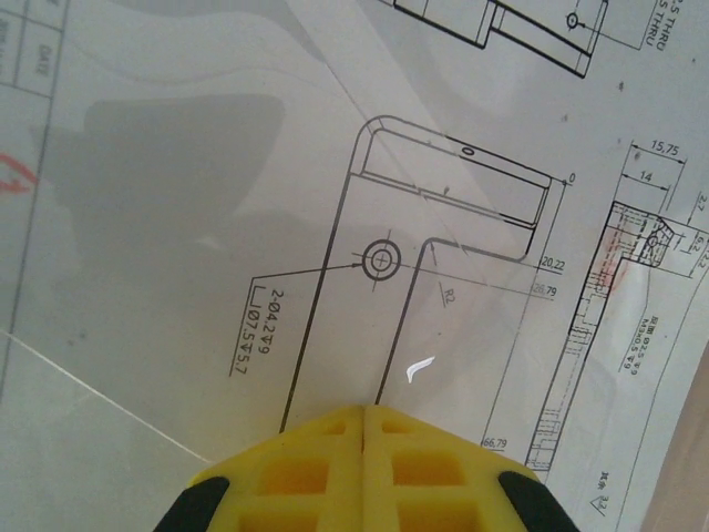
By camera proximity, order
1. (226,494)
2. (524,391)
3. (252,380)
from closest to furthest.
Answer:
(226,494) < (252,380) < (524,391)

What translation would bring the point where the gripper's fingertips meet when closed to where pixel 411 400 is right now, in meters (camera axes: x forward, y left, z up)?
(0.005, -0.011, 0.004)

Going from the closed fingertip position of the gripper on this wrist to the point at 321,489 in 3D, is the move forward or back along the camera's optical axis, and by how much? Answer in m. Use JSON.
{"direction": "back", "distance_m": 0.020}

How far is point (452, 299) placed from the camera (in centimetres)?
9.6

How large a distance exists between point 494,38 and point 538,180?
31 millimetres

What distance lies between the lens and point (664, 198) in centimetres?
11.1

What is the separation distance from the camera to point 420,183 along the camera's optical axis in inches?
3.46

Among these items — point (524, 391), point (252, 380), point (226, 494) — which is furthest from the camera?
point (524, 391)

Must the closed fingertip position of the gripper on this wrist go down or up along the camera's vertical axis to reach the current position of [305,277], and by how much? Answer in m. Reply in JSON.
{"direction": "up", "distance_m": 0.033}

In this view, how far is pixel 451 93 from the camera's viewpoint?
8.6cm

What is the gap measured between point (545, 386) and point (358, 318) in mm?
57

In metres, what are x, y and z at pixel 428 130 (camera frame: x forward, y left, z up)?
(0.086, -0.014, 0.027)

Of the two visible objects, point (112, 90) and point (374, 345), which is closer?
point (112, 90)

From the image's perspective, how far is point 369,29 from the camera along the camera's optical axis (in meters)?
0.08

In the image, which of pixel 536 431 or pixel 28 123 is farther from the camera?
pixel 536 431

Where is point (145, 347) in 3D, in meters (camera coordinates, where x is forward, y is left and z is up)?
(0.077, 0.037, -0.015)

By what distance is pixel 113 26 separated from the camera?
65mm

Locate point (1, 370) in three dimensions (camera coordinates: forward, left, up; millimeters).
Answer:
(70, 57, -17)

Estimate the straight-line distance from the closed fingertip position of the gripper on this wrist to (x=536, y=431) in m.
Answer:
0.05

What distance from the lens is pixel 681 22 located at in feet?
0.33

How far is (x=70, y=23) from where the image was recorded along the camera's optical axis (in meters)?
0.06

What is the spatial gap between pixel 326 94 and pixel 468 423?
81 mm

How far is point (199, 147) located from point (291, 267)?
26mm

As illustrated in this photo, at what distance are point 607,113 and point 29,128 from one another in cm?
11.4

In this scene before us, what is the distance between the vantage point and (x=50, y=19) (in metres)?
0.06

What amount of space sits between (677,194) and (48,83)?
0.14m
